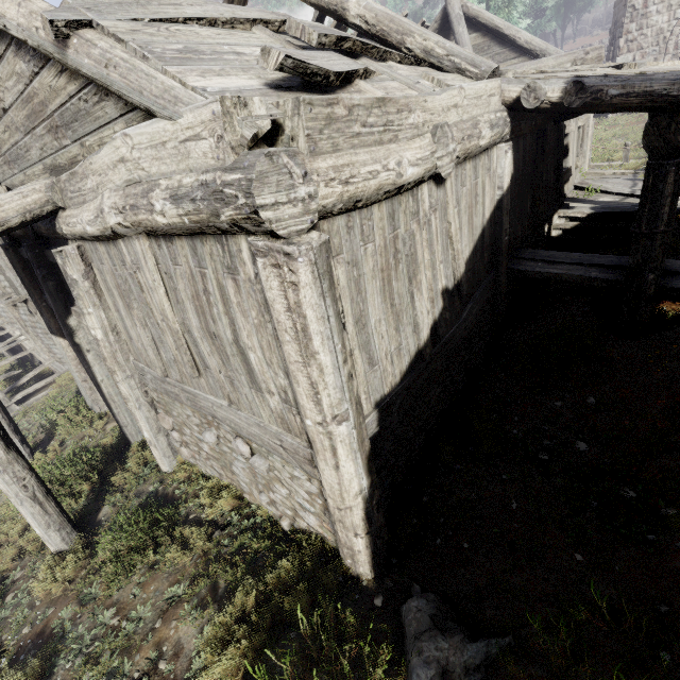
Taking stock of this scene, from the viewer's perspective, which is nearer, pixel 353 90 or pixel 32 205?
pixel 353 90

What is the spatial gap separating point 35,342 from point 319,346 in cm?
1553

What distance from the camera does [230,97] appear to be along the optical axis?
222 centimetres

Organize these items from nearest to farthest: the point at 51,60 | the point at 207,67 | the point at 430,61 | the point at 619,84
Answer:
the point at 207,67 → the point at 51,60 → the point at 619,84 → the point at 430,61

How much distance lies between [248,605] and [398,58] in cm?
705

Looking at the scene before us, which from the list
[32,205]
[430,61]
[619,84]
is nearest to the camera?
[619,84]

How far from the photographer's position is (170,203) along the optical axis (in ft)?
9.09

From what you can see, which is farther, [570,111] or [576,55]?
[576,55]

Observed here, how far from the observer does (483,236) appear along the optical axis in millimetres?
5613

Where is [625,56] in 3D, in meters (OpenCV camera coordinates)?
(15.08, -14.96, 17.97)

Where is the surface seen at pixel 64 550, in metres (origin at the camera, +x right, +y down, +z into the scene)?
(-4.75, 3.63, 5.85)

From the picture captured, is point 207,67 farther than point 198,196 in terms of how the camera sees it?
Yes

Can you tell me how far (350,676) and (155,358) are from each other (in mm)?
4269

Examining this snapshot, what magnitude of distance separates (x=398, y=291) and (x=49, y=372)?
55.2 ft

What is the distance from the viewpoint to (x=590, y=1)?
121ft

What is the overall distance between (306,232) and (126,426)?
7881 mm

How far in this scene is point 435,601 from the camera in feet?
9.88

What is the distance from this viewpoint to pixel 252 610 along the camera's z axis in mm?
3727

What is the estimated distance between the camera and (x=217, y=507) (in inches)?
212

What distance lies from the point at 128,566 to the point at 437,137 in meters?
7.18

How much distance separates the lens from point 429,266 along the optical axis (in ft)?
13.5

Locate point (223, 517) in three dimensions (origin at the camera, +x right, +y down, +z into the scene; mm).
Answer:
(-1835, 2807, 5363)

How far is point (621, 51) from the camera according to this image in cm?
1798
